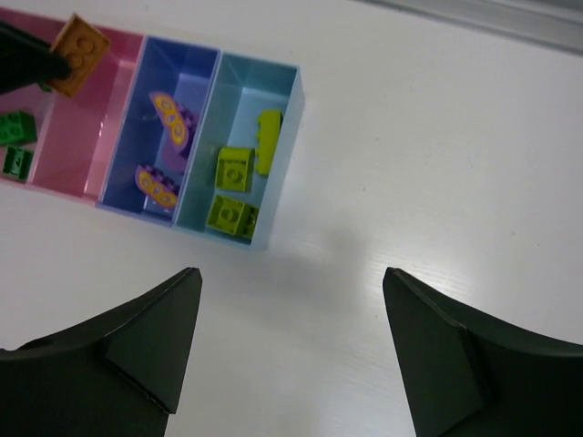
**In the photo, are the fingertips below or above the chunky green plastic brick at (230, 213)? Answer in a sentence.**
In the photo, the fingertips are below the chunky green plastic brick at (230, 213).

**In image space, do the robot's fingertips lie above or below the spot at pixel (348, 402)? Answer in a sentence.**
The robot's fingertips appear above the spot at pixel (348, 402) in the photo.

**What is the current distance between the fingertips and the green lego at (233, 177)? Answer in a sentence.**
The distance separating the green lego at (233, 177) from the fingertips is 0.237 metres.

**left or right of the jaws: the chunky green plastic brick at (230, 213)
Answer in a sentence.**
The lateral correction needed for the chunky green plastic brick at (230, 213) is to the left.

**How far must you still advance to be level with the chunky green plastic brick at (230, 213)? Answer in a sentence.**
Depth-wise, along the approach, the chunky green plastic brick at (230, 213) lies in front of the fingers by 0.153 metres.

